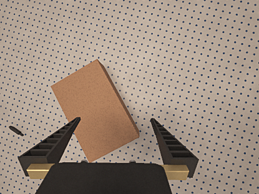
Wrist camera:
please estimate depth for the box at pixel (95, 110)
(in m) 0.246 meters
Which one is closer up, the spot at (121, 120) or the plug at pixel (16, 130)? The spot at (121, 120)
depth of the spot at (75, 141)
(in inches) 11.9 inches
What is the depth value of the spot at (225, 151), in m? 0.279 meters
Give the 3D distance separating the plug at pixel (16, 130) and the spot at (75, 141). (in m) 0.154 meters
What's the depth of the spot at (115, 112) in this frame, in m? 0.243 meters
